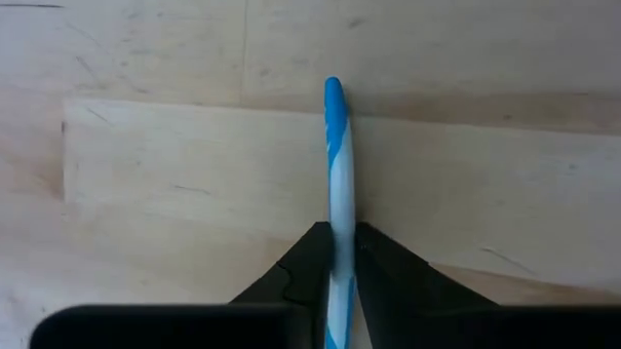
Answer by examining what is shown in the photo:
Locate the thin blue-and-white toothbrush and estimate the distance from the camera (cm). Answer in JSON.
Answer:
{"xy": [338, 185], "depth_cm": 10.0}

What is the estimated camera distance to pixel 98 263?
5.39 inches

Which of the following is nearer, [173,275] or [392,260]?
[392,260]

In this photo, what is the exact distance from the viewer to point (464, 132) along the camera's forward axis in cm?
9.6

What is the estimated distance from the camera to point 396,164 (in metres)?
0.102

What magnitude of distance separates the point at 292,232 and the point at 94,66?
0.098 m

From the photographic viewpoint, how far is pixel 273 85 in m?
0.109

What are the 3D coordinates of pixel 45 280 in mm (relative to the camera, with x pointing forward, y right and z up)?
(146, -117, -47)

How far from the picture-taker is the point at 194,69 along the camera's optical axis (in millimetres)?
115

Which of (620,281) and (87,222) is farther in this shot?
(87,222)

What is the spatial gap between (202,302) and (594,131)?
0.449 feet

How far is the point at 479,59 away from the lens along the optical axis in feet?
0.303

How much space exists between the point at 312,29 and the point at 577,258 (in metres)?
0.102

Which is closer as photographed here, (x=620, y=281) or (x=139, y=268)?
(x=620, y=281)

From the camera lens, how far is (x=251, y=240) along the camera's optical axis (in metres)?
0.117

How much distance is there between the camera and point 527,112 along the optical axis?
9.1 cm

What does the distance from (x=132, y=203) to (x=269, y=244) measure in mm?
58

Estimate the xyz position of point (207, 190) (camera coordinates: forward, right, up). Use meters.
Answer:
(0.120, -0.037, -0.006)
